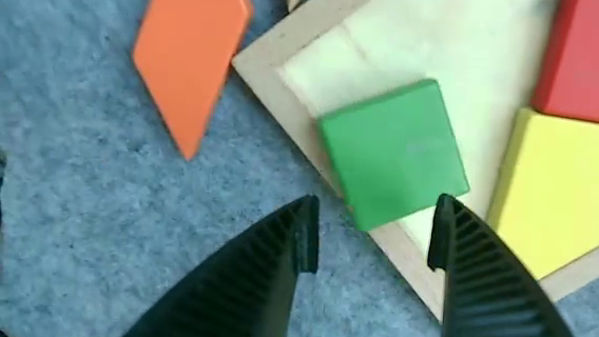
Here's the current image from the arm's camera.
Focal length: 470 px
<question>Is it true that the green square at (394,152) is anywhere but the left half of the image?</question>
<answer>yes</answer>
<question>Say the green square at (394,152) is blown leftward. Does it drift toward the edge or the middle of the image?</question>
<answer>the middle</answer>
